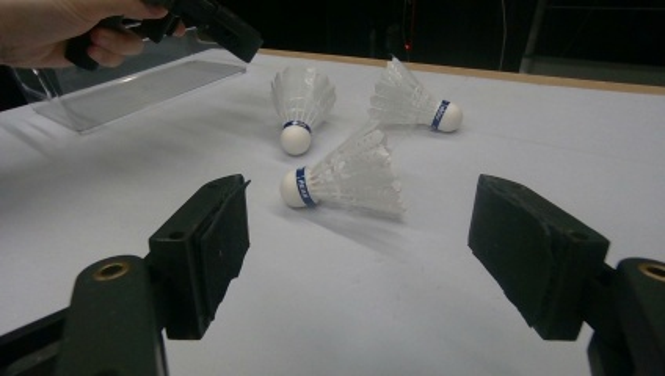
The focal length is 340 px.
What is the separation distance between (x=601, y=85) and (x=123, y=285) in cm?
50.3

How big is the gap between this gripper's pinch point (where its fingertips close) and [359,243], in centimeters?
9.4

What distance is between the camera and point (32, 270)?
20.5 centimetres

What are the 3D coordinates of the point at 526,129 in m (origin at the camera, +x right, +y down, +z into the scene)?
(0.173, -0.052, 0.301)

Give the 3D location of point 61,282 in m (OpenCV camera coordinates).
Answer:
(-0.156, 0.055, 0.195)

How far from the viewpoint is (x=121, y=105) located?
0.40 m

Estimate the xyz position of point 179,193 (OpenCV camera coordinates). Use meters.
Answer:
(-0.117, 0.004, 0.262)

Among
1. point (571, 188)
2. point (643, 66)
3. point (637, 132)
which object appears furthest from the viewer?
point (643, 66)

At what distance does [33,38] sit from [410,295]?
0.31 meters

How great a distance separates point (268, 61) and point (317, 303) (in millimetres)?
481

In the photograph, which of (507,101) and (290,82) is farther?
(507,101)

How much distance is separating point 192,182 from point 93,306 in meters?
0.23

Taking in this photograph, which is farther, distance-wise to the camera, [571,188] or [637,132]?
[637,132]

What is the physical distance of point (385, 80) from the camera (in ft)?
0.97

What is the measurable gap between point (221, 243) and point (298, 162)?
0.21m

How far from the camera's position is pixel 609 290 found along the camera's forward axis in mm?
64

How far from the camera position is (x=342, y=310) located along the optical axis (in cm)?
16.5

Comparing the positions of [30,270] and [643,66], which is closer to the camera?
[30,270]

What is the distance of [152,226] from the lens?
0.23 m

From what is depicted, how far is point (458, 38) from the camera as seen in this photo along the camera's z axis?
159.1 cm

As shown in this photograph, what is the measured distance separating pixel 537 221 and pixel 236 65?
0.50m

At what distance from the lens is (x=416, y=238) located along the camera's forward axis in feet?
0.66

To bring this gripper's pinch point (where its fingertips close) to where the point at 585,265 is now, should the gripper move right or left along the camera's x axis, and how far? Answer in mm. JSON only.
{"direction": "right", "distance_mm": 42}

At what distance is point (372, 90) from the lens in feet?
1.36

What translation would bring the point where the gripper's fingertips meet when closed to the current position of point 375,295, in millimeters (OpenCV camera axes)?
(13, 47, 59)

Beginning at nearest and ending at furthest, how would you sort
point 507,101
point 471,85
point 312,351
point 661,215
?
point 312,351 → point 661,215 → point 507,101 → point 471,85

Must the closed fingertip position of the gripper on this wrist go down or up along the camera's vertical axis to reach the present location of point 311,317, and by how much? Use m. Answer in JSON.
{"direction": "down", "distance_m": 0.056}
